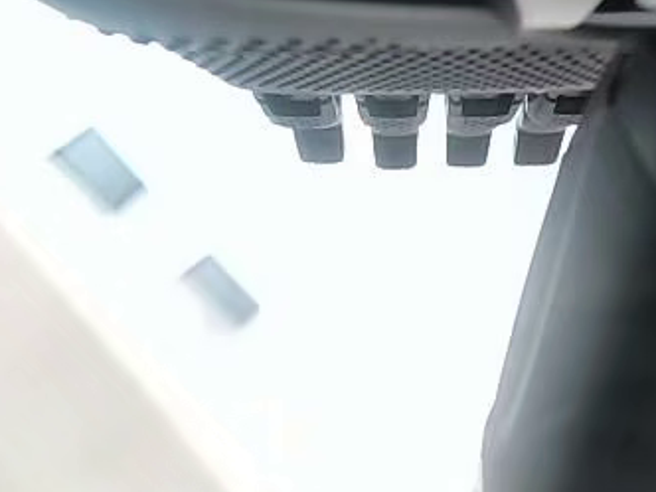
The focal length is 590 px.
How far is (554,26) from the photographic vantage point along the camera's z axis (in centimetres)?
4.6

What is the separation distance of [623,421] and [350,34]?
0.042 metres

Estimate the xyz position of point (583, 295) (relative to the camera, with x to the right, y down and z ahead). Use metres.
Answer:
(0.023, 0.004, 0.050)

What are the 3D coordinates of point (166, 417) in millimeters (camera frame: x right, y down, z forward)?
(-48, 52, 186)

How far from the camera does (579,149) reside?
0.172 ft

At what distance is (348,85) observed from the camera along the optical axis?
0.220 feet

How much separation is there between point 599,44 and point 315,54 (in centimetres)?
2.6

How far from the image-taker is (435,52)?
54mm

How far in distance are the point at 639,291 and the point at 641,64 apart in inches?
0.75

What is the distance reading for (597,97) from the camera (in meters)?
0.050

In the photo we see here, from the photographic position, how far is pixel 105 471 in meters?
0.179

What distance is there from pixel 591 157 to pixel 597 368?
1.9 cm

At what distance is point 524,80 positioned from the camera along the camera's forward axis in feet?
0.192

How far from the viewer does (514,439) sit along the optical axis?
0.056 meters

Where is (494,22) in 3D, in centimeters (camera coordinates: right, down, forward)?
(1.3, -1.8, 4.6)

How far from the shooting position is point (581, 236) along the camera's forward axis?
1.99 inches
